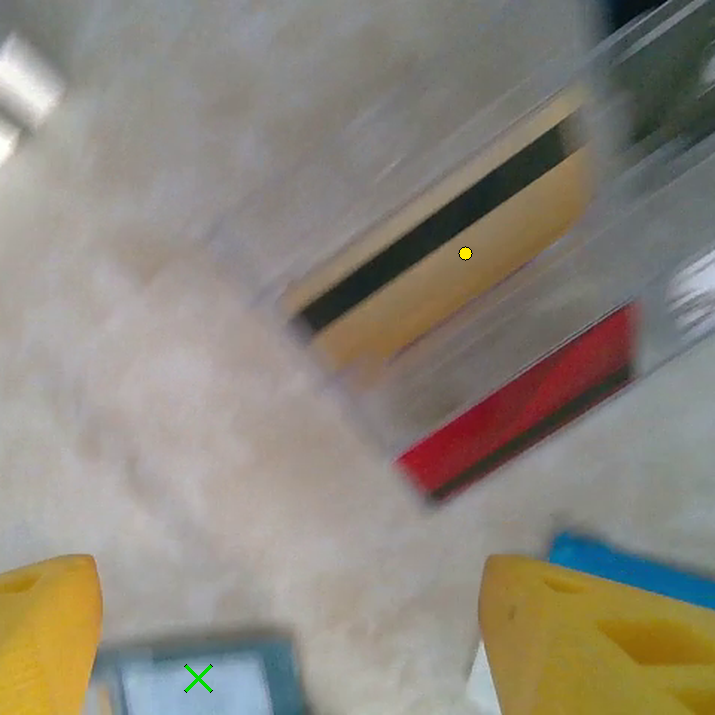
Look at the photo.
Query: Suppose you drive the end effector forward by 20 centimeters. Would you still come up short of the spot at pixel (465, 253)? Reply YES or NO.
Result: NO.
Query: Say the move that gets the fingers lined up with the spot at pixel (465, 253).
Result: To line the gripper up with the spot at pixel (465, 253), it should move 4.7 centimeters right and 3.1 centimeters up.
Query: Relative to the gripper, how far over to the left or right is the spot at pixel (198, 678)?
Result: Centering the tool tip on the spot at pixel (198, 678) calls for a sideways translation of 3.6 centimeters left.
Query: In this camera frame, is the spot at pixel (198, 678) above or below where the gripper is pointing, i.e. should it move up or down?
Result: Pointing the TCP at the spot at pixel (198, 678) means moving it in the image down.
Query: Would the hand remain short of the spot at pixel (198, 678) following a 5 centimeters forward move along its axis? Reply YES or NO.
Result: YES.
